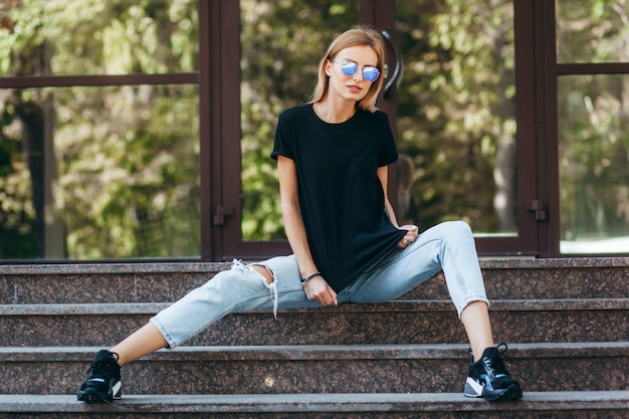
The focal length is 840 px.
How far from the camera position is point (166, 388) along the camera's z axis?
3.03 m

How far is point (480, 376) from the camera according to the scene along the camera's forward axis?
8.77 ft

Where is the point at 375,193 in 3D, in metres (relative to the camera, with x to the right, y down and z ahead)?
(0.23, -0.06, 3.16)

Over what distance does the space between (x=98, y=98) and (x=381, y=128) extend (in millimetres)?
2501

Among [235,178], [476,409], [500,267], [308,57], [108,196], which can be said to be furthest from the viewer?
[308,57]

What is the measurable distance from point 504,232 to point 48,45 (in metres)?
3.22

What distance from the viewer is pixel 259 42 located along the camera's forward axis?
19.8 feet

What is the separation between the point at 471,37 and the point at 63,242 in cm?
375

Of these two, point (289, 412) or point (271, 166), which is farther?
point (271, 166)

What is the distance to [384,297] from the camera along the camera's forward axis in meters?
3.11

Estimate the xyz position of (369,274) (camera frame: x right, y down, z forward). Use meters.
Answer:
(0.20, 0.24, 3.08)

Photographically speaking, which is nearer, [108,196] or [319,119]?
[319,119]

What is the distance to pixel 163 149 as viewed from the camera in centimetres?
511

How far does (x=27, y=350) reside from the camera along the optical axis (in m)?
3.14

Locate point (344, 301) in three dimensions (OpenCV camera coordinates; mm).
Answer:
(111, 345, 3152)

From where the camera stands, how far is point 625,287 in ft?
11.3

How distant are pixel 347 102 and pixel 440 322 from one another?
90 centimetres

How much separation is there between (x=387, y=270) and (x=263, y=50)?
136 inches

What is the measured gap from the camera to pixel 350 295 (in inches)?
123

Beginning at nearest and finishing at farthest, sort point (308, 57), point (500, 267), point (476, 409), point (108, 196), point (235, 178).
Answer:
1. point (476, 409)
2. point (500, 267)
3. point (235, 178)
4. point (108, 196)
5. point (308, 57)

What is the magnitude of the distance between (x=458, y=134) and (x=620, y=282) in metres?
4.10

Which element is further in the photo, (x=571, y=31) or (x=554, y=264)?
(x=571, y=31)

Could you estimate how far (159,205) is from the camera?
502 centimetres
